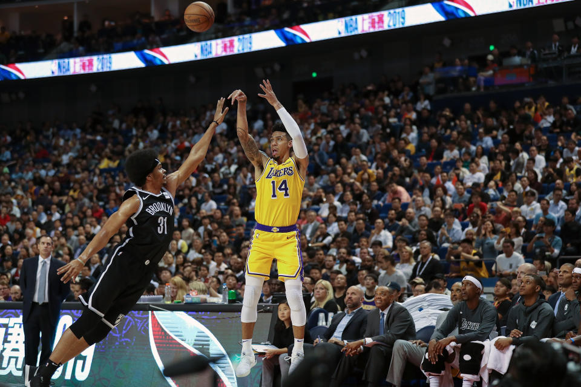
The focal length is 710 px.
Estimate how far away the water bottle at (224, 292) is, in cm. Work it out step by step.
Endpoints: (224, 283), (224, 303)
True size ≈ 32.6 cm
Size in the image = 303 − 283 = 20 px
Depth = focal length × true size / size in the image = 710 × 32.6 / 20 = 1157.3 cm
